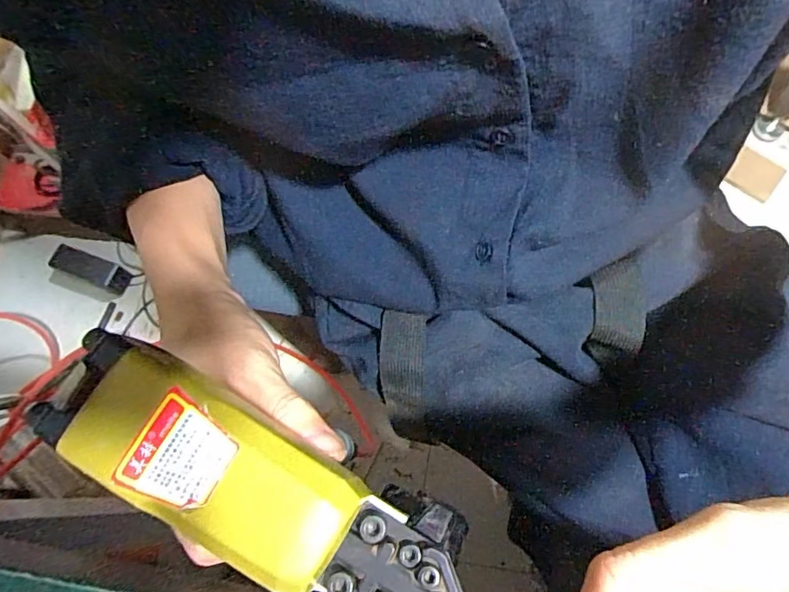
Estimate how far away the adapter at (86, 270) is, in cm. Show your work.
Opposite edges: (53, 253), (130, 284)
Physical span ≈ 15.9 cm
Apparent span = √((130 - 53)² + (284 - 253)²) = 83 px
Focal length ≈ 520 px
Distance from the camera = focal length · physical span / apparent span = 520 · 15.9 / 83 = 99.6 cm
